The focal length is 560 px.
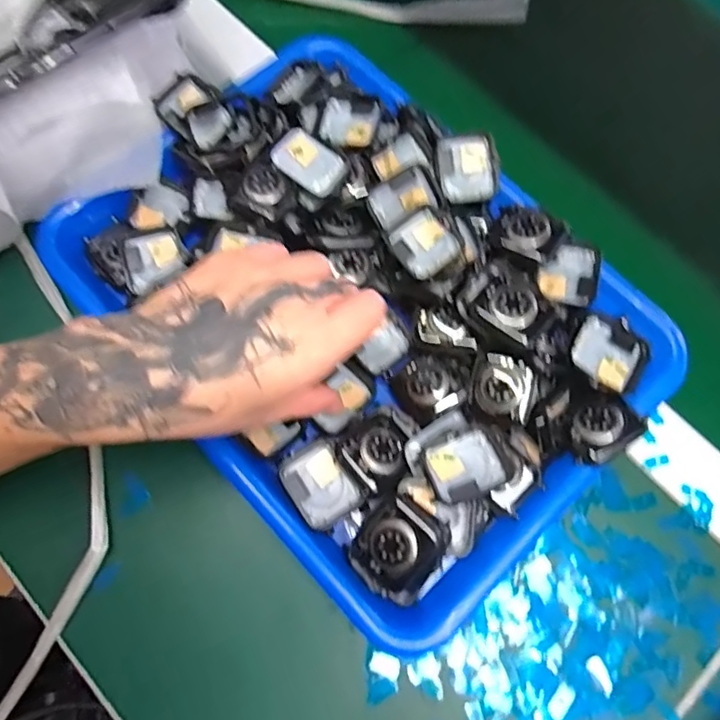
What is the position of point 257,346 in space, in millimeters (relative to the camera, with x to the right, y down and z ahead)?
(-45, -6, 247)

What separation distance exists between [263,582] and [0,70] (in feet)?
0.982

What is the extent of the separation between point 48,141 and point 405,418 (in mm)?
259

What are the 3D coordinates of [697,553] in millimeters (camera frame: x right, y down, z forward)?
(193, 111, 321)

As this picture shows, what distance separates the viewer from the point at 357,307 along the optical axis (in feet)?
0.912

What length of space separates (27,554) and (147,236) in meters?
0.197

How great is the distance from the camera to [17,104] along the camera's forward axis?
27.7 cm

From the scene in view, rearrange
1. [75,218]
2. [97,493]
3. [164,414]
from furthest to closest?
[75,218], [97,493], [164,414]

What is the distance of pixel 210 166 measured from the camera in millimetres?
335

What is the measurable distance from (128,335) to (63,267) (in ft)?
0.477

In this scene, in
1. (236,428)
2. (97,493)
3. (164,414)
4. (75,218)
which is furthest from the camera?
(75,218)

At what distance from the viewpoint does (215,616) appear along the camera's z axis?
1.053 feet

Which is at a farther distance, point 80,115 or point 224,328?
point 80,115

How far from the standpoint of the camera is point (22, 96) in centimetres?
27.7

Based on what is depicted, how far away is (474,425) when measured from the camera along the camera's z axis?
31.1cm

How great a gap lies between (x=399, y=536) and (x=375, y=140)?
0.236 meters

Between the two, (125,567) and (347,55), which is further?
(347,55)

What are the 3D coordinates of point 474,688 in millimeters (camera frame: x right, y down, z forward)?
(61, 174, 297)

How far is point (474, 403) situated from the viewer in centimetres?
31.7

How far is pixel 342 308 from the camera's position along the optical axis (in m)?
0.274

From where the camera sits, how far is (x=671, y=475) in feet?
1.092

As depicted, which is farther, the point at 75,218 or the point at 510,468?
the point at 75,218

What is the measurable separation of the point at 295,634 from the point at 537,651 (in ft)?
0.439
